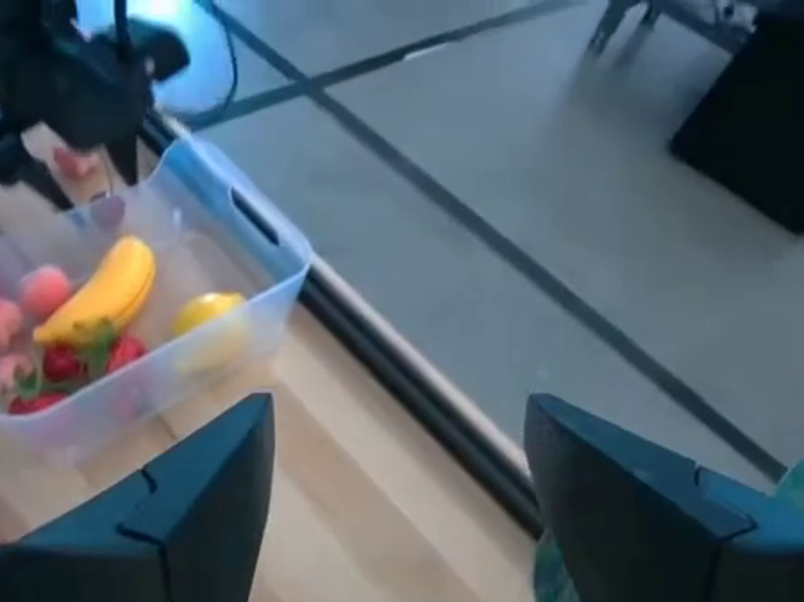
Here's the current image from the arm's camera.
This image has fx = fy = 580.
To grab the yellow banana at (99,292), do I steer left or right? Confirmed: left.
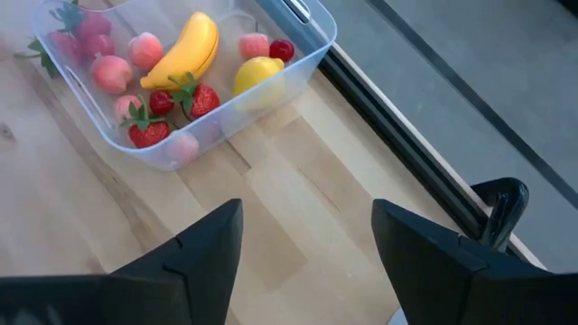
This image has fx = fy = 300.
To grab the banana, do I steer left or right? Confirmed: left.
